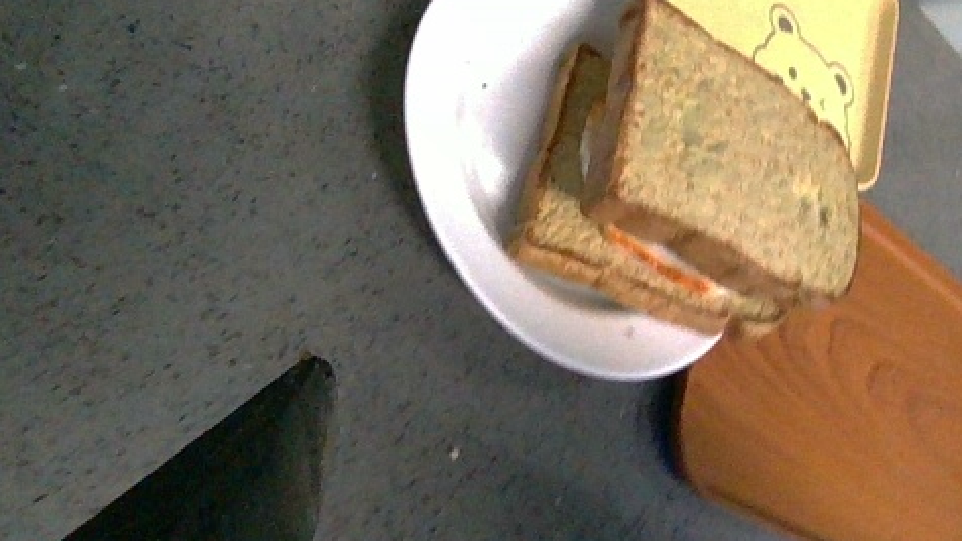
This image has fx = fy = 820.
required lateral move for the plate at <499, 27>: left
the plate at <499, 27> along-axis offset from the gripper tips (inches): 10
